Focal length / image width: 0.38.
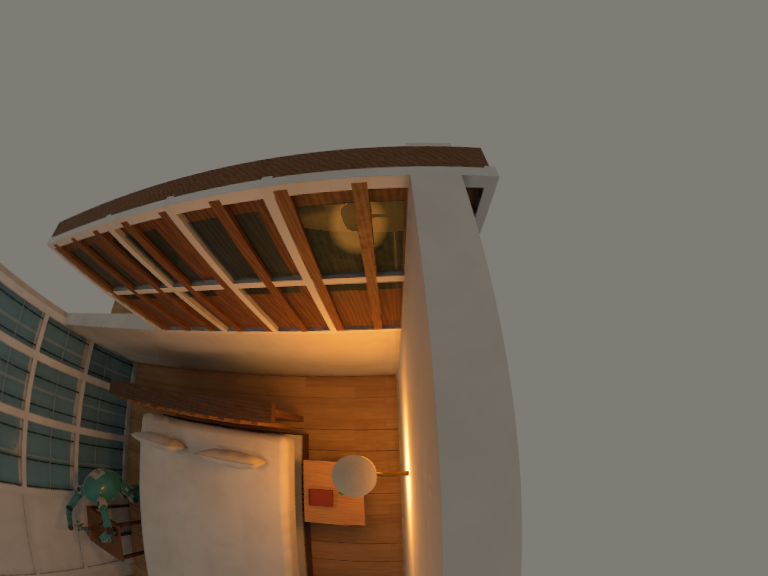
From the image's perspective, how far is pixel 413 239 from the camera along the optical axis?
0.788 m

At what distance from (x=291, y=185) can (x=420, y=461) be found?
2.933 feet

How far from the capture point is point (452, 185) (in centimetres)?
75.2

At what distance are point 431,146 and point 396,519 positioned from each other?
3.230 m

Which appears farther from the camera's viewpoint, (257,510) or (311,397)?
(311,397)

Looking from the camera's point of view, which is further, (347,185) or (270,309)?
(270,309)

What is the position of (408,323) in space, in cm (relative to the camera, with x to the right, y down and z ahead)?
(9.6, 13.9, 113.8)

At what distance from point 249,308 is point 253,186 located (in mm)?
910

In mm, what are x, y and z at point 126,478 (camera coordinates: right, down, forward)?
(-3636, 2690, 2319)

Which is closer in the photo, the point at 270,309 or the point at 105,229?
the point at 105,229

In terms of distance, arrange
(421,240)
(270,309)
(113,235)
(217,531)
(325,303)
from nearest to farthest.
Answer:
(421,240), (113,235), (325,303), (270,309), (217,531)

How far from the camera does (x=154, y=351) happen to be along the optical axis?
8.285 feet

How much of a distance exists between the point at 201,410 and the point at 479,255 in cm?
234.6

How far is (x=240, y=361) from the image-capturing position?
265.3cm

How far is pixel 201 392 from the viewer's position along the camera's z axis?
9.970 ft

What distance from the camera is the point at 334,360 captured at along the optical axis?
2.552 m

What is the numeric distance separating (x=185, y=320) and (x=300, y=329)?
34.90 inches

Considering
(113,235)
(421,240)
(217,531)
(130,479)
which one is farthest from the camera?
(130,479)

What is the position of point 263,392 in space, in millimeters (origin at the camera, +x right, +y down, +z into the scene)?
(-1408, 1221, 3065)

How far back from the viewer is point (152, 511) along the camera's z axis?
1715 millimetres

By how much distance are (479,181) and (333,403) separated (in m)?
2.848

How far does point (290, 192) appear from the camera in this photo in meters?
0.812

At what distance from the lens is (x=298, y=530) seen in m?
2.101
